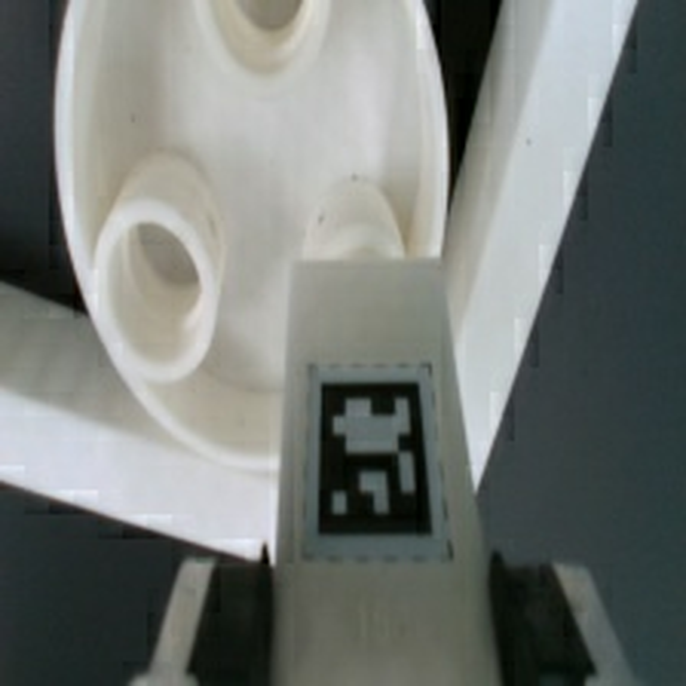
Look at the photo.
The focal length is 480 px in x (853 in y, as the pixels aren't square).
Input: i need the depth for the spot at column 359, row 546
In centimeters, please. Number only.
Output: 7.5
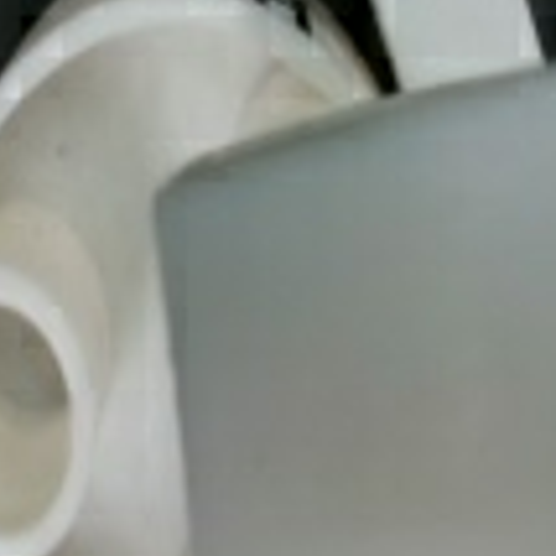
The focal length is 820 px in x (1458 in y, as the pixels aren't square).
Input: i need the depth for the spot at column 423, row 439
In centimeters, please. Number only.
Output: 6.8
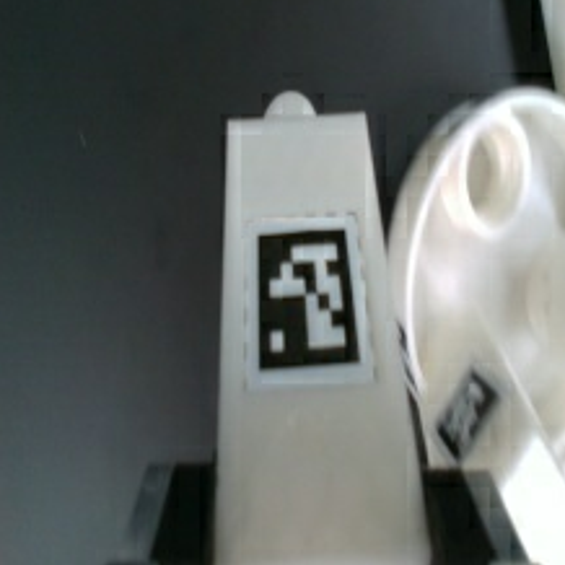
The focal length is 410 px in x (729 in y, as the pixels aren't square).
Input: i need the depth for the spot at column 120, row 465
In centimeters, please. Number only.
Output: 21.1
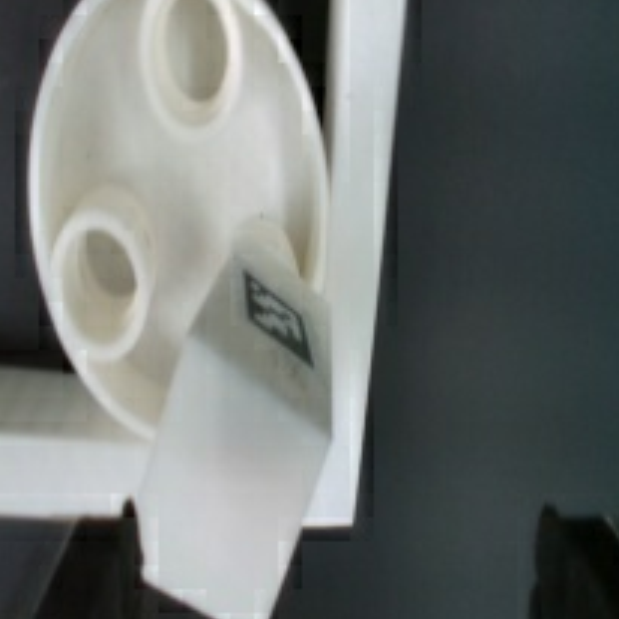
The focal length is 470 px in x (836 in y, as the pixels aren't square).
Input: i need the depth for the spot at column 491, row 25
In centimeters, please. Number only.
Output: 19.2
